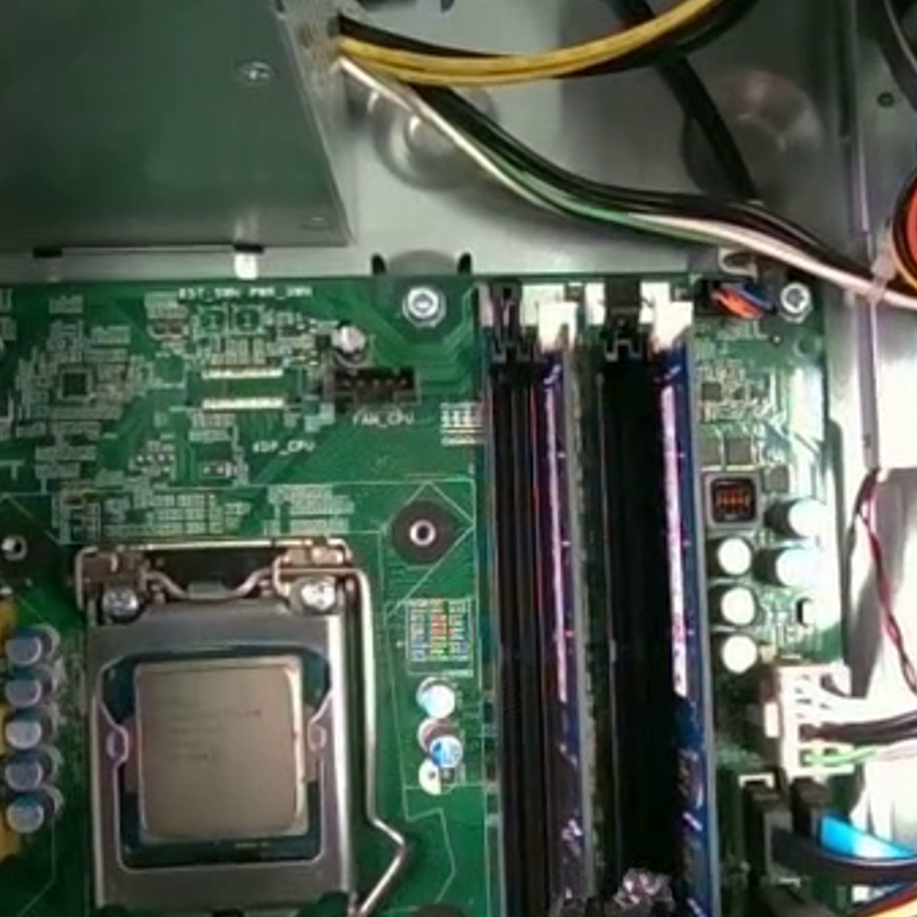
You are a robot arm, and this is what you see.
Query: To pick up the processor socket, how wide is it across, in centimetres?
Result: 3.0
